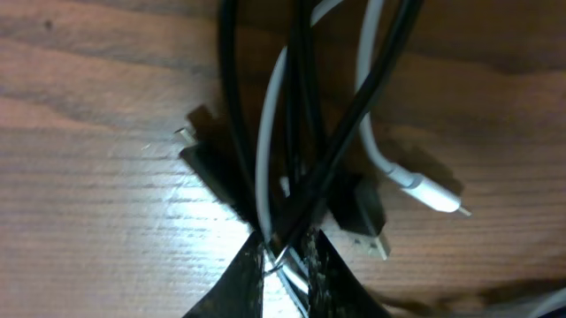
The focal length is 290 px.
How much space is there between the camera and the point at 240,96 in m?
0.085

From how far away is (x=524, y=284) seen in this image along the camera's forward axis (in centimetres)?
11.3

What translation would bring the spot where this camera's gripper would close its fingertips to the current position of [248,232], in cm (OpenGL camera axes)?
(-1.1, 0.7, -1.0)

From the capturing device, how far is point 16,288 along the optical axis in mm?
117

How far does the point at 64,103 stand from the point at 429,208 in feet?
0.412

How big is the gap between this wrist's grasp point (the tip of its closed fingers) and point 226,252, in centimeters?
2.4

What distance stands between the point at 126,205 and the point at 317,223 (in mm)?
68

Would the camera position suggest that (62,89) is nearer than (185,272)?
Yes

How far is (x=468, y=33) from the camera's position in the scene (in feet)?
0.262

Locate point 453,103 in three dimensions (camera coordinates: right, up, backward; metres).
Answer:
(0.053, 0.016, -0.087)

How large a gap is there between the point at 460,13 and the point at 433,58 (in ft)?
0.042

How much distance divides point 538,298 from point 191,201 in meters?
0.142

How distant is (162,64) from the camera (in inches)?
3.31

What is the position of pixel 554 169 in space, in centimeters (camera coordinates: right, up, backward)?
(9.1, -0.4, -9.4)

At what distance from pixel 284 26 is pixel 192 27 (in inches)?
1.02

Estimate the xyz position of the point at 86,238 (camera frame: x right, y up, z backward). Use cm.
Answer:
(-7.3, -3.0, -10.7)

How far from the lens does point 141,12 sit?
0.260 feet

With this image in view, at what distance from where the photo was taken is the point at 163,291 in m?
0.116

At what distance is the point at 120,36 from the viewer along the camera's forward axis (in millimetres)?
81

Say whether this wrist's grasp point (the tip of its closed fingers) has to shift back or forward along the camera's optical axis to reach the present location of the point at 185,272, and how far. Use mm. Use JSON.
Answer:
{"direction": "forward", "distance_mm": 18}

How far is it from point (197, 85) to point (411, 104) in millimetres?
65

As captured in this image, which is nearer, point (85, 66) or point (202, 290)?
point (85, 66)

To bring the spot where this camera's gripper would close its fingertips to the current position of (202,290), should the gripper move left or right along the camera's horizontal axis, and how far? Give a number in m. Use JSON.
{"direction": "left", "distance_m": 0.031}

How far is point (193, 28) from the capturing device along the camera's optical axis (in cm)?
8.1
